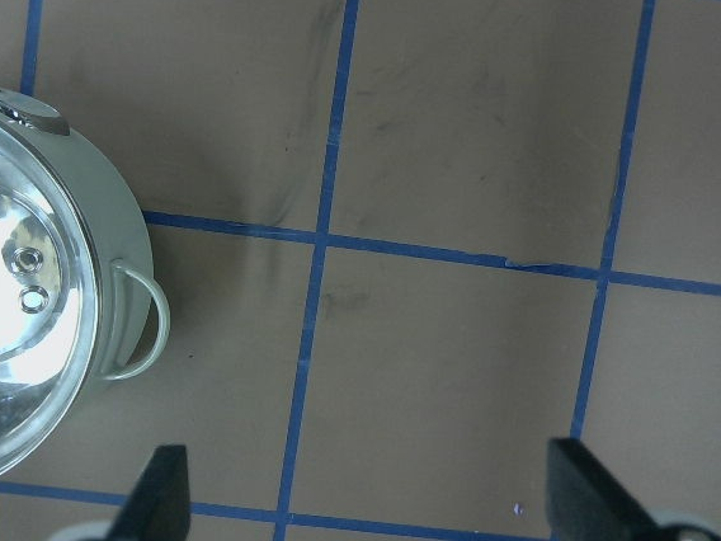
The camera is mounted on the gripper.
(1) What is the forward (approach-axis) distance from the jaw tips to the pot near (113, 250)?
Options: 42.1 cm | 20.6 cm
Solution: 20.6 cm
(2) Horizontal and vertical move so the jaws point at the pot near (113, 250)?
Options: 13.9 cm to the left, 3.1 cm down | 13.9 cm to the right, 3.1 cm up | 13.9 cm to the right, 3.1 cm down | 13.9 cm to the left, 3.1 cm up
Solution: 13.9 cm to the left, 3.1 cm up
